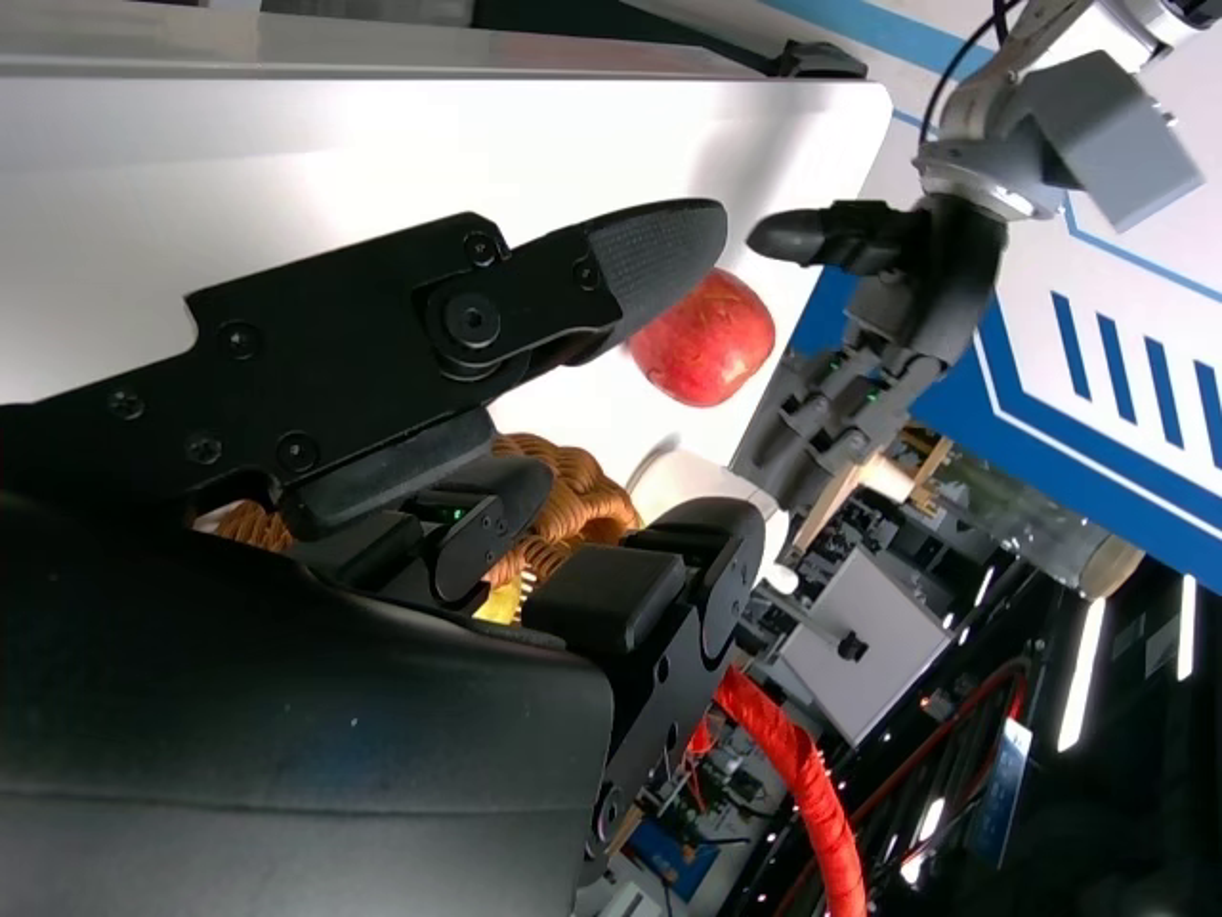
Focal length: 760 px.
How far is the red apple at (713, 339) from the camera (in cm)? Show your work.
True size: about 7.1 cm
Endpoints: (658, 385), (760, 302)
Size in pixels = sqrt((760 - 658)^2 + (385 - 302)^2) = 132 px
Depth = focal length * true size / size in pixels = 760 * 7.1 / 132 = 40.9 cm
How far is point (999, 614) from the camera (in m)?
5.612
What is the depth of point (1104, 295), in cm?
101.7
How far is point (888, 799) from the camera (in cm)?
536.6
